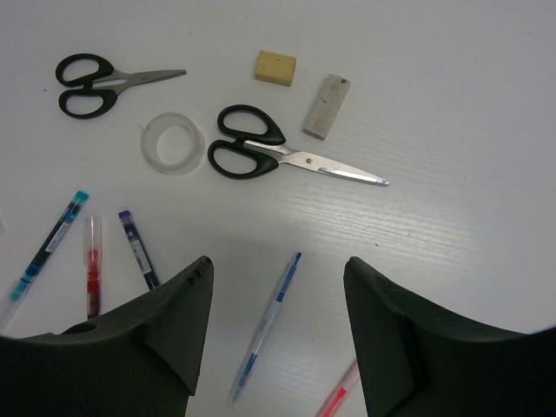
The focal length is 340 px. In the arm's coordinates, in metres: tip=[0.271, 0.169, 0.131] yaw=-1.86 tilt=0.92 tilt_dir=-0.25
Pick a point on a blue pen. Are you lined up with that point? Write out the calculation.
Blue pen: at (273, 310)
Spot straight below the gripper: (289, 251)
Offset right in the image ≈ -0.014 m
Offset up in the image ≈ -0.049 m
Image right, in the arm's axes = (cos(yaw), sin(yaw)) = (cos(-1.86), sin(-1.86)) = (-0.285, -0.958)
Image up, in the arm's axes = (-sin(yaw), cos(yaw)) = (0.958, -0.285)
Move = offset right × image right + offset up × image up = -0.014 × (-0.285, -0.958) + (-0.049) × (0.958, -0.285) = (-0.043, 0.027) m
Goal = tip + move = (0.271, 0.169) + (-0.043, 0.027) = (0.228, 0.196) m
Length of the move = √((-0.043)² + 0.027²) = 0.051 m
Lined up (within 0.02 m)? 0.051 ≥ 0.02, so no
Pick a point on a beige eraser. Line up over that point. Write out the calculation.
Beige eraser: at (274, 69)
Spot straight below the gripper: (289, 251)
Offset right in the image ≈ -0.010 m
Offset up in the image ≈ 0.156 m
Image right, in the arm's axes = (cos(yaw), sin(yaw)) = (cos(-1.86), sin(-1.86)) = (-0.285, -0.958)
Image up, in the arm's axes = (-sin(yaw), cos(yaw)) = (0.958, -0.285)
Move = offset right × image right + offset up × image up = -0.010 × (-0.285, -0.958) + 0.156 × (0.958, -0.285) = (0.152, -0.035) m
Goal = tip + move = (0.271, 0.169) + (0.152, -0.035) = (0.423, 0.134) m
Length of the move = √(0.152² + (-0.035)²) = 0.156 m
Lined up already (within 0.02 m)? 0.156 ≥ 0.02, so no
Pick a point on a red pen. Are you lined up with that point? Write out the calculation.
Red pen: at (93, 230)
Spot straight below the gripper: (289, 251)
Offset right in the image ≈ -0.171 m
Offset up in the image ≈ 0.020 m
Image right, in the arm's axes = (cos(yaw), sin(yaw)) = (cos(-1.86), sin(-1.86)) = (-0.285, -0.958)
Image up, in the arm's axes = (-sin(yaw), cos(yaw)) = (0.958, -0.285)
Move = offset right × image right + offset up × image up = -0.171 × (-0.285, -0.958) + 0.020 × (0.958, -0.285) = (0.068, 0.158) m
Goal = tip + move = (0.271, 0.169) + (0.068, 0.158) = (0.339, 0.327) m
Length of the move = √(0.068² + 0.158²) = 0.172 m
Lined up (within 0.02 m)? 0.172 ≥ 0.02, so no
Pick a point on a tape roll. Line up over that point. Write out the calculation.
Tape roll: at (167, 121)
Spot straight below the gripper: (289, 251)
Offset right in the image ≈ -0.101 m
Offset up in the image ≈ 0.112 m
Image right, in the arm's axes = (cos(yaw), sin(yaw)) = (cos(-1.86), sin(-1.86)) = (-0.285, -0.958)
Image up, in the arm's axes = (-sin(yaw), cos(yaw)) = (0.958, -0.285)
Move = offset right × image right + offset up × image up = -0.101 × (-0.285, -0.958) + 0.112 × (0.958, -0.285) = (0.136, 0.065) m
Goal = tip + move = (0.271, 0.169) + (0.136, 0.065) = (0.407, 0.234) m
Length of the move = √(0.136² + 0.065²) = 0.151 m
Lined up already (within 0.02 m)? 0.151 ≥ 0.02, so no
